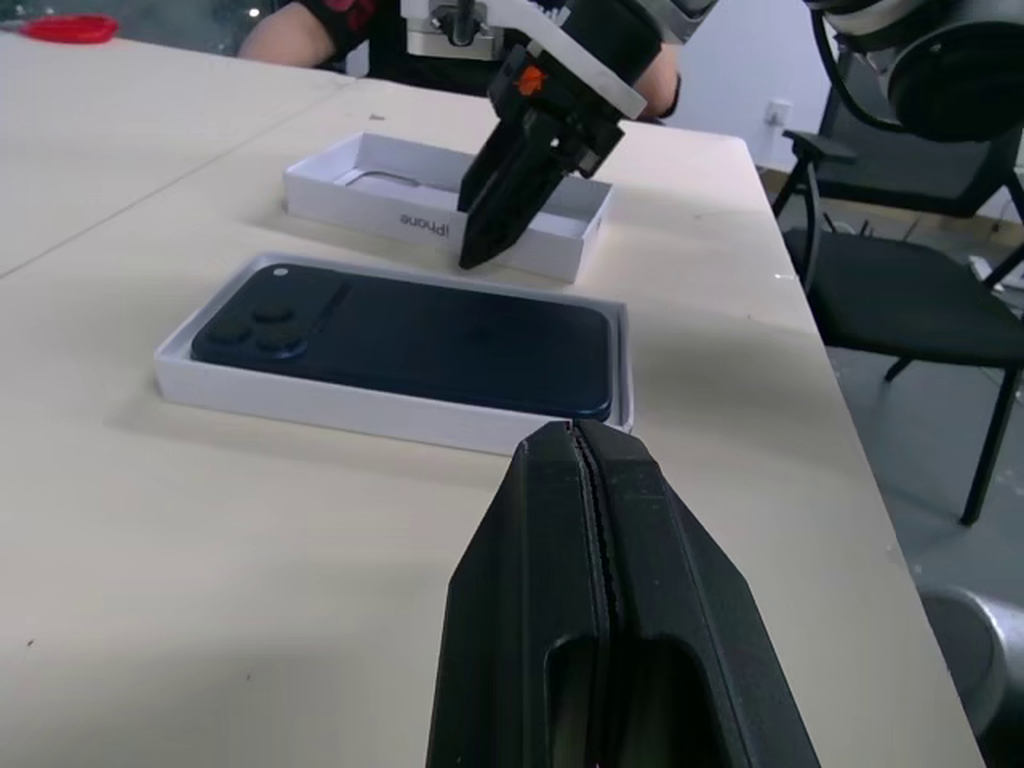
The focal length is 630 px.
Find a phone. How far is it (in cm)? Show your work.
Position in the image: (340, 344)
Edge pixels: (221, 309), (612, 368)
Apparent size = √((612 − 221)² + (368 − 309)²) = 395 px
True size ≈ 15.2 cm
Distance = focal length × true size ÷ apparent size = 630 × 15.2 ÷ 395 = 24.2 cm
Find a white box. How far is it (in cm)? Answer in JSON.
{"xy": [189, 383], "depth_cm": 21.9}
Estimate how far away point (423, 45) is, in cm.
27.2
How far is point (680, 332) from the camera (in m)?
0.306
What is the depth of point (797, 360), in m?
0.301
